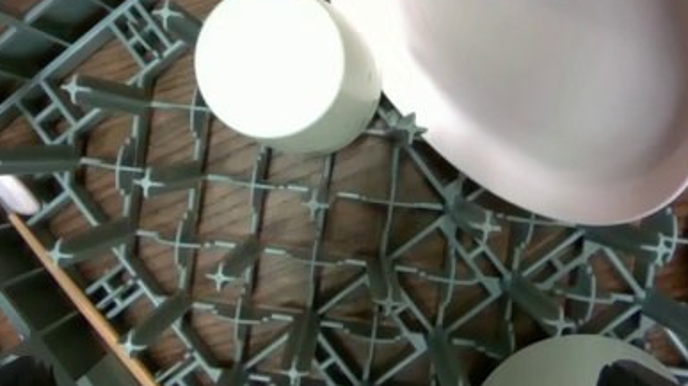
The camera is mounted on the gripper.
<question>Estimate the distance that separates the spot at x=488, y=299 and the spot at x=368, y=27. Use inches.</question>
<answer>The real-world distance between the spot at x=488, y=299 and the spot at x=368, y=27 is approximately 6.7 inches.</answer>
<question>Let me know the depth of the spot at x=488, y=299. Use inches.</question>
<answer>The depth of the spot at x=488, y=299 is 13.2 inches.</answer>
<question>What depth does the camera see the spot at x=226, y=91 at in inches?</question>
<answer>Seen from the camera, the spot at x=226, y=91 lies at a depth of 8.3 inches.</answer>
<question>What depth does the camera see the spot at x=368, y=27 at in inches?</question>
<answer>From the viewpoint of this photo, the spot at x=368, y=27 is 10.4 inches away.</answer>
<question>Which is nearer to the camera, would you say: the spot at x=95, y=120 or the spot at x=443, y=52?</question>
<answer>In this photo, of the spot at x=95, y=120 and the spot at x=443, y=52, the one closer to the camera is the spot at x=443, y=52.</answer>
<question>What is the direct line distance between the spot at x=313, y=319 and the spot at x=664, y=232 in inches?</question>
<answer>Straight-line distance, the spot at x=313, y=319 to the spot at x=664, y=232: 7.7 inches.</answer>
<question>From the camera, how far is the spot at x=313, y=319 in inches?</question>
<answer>The spot at x=313, y=319 has a depth from the camera of 13.4 inches.</answer>
